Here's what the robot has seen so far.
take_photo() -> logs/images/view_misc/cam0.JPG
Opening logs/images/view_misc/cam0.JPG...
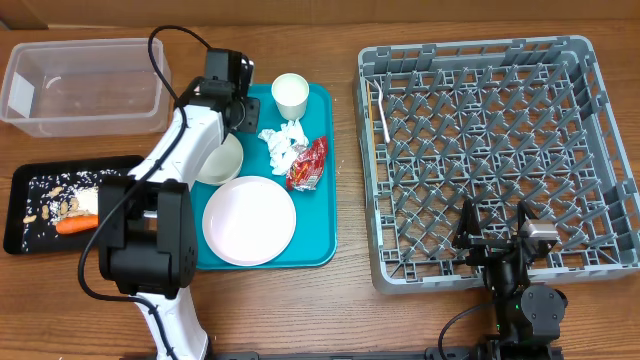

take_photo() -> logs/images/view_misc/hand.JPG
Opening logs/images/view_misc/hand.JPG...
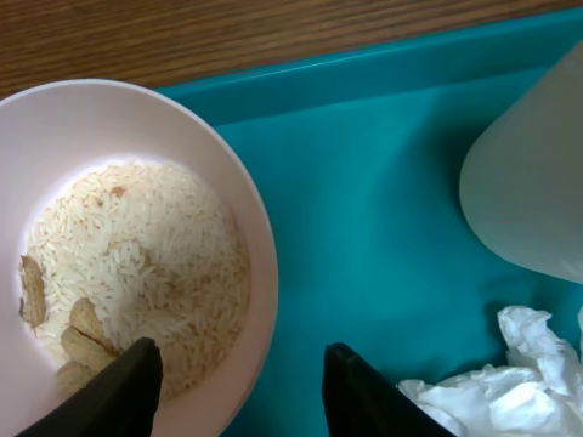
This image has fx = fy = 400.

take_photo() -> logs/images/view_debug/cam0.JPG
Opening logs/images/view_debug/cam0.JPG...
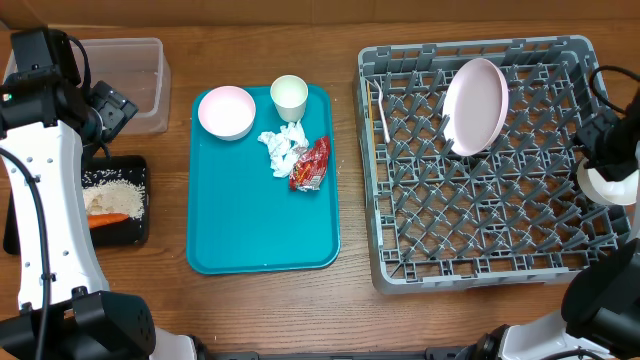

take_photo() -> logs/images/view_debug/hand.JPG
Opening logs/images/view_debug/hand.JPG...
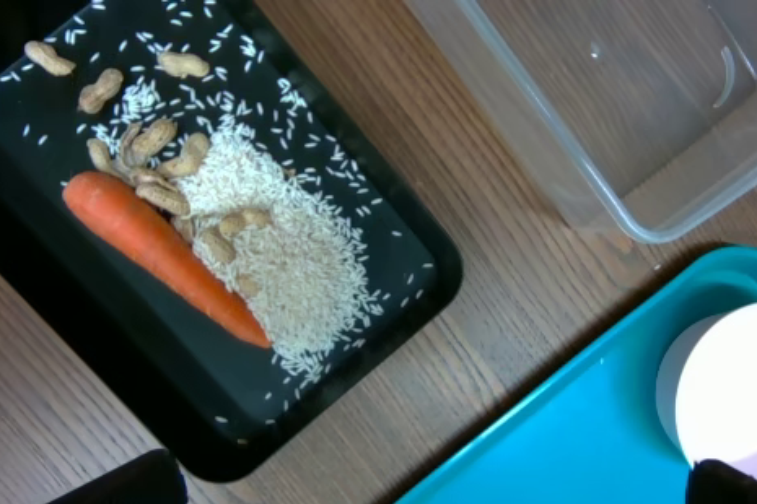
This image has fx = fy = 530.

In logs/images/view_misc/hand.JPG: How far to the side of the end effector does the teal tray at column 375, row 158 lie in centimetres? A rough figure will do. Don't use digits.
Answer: five centimetres to the right
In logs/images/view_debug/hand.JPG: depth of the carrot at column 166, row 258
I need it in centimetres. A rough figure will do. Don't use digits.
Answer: twenty-nine centimetres
